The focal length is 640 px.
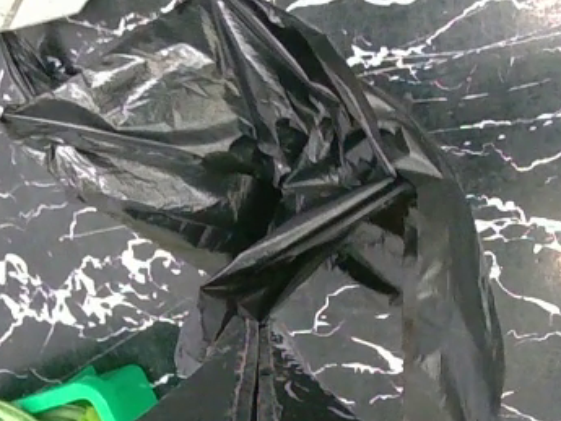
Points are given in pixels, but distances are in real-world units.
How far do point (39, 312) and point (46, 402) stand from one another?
9.1 centimetres

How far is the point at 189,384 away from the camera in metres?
0.097

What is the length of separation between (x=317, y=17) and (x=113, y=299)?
0.244 m

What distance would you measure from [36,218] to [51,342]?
0.331 feet

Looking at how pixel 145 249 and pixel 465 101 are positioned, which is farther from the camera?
pixel 145 249

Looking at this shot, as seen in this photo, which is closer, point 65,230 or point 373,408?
point 373,408

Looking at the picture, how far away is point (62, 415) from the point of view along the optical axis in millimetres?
440

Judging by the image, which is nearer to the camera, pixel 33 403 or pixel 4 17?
pixel 4 17

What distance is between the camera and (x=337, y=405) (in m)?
0.090

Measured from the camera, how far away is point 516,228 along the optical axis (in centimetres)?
33.8

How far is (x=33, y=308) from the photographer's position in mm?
487

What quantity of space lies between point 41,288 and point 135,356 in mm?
93

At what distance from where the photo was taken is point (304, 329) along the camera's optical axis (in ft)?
1.311

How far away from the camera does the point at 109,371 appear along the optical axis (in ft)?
1.500

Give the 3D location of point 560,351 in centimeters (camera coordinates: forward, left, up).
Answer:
(34.4, -15.3, -7.7)

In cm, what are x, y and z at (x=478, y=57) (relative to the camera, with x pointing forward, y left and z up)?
(32.7, -10.0, 7.7)

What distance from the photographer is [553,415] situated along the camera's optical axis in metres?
0.353
